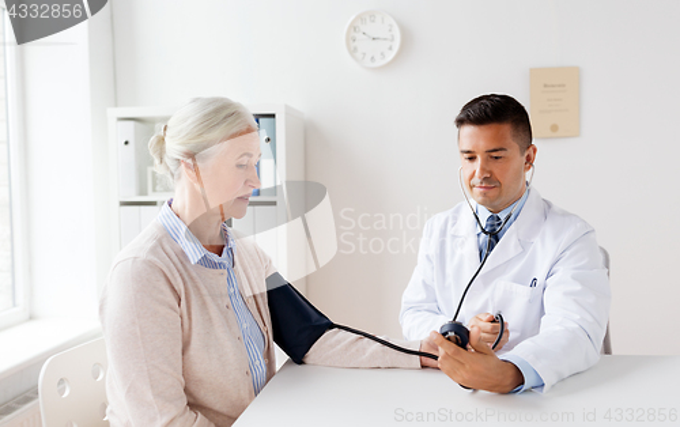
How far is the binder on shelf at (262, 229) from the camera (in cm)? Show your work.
Endpoints: (274, 205), (274, 265)
True size ≈ 23.2 cm
Size in pixels = 265 - 205 = 60 px
Focal length ≈ 510 px
Depth = focal length * true size / size in pixels = 510 * 23.2 / 60 = 197.2 cm
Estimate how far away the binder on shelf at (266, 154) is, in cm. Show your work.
Endpoints: (264, 115), (266, 195)
True size ≈ 30.5 cm
Size in pixels = sqrt((266 - 264)^2 + (195 - 115)^2) = 80 px
Depth = focal length * true size / size in pixels = 510 * 30.5 / 80 = 194.4 cm
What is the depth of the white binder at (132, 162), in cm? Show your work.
Endpoints: (134, 120), (134, 196)
True size ≈ 29.9 cm
Size in pixels = 196 - 120 = 76 px
Depth = focal length * true size / size in pixels = 510 * 29.9 / 76 = 200.6 cm
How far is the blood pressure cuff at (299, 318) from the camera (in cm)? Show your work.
Endpoints: (265, 280), (324, 333)
True size ≈ 17.5 cm
Size in pixels = sqrt((324 - 265)^2 + (333 - 280)^2) = 79 px
Depth = focal length * true size / size in pixels = 510 * 17.5 / 79 = 113.0 cm
